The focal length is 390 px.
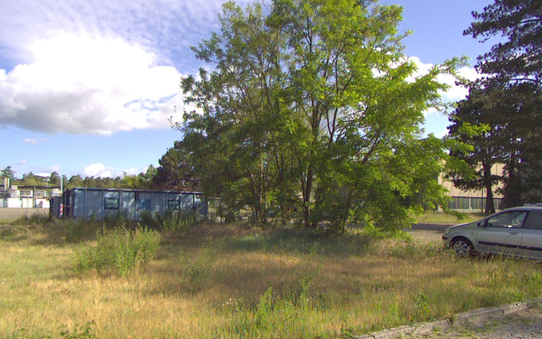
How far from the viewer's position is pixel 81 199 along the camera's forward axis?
16.2 meters

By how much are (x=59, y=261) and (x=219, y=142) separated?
907cm

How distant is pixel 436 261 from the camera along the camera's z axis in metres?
9.62

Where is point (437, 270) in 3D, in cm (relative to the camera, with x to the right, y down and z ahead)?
(344, 202, 844)

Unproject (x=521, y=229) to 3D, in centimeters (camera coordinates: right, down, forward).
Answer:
(612, 144, 1026)

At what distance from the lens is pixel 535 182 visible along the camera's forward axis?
55.1 metres

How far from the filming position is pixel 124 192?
57.0ft

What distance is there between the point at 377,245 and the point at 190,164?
23.5ft

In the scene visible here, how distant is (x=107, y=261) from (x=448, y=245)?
7999 mm

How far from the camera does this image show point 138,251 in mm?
7351

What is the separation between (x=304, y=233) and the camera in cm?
1284

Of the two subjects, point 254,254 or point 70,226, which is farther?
point 70,226

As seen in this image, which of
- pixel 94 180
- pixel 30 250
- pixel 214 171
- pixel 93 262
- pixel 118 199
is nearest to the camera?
pixel 93 262

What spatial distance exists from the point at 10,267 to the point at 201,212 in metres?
12.0

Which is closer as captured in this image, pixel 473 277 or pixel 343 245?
pixel 473 277

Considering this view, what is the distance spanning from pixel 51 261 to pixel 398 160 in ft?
34.5

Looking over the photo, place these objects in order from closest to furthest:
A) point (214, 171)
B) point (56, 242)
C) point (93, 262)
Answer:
1. point (93, 262)
2. point (56, 242)
3. point (214, 171)

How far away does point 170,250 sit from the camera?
10.3 metres

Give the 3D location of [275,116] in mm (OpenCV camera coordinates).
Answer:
(124, -1765, 13806)

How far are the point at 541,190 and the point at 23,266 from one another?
55.4m

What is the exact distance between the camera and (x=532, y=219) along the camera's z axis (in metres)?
10.2

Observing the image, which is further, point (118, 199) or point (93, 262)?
point (118, 199)

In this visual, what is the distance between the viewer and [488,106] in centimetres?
2759
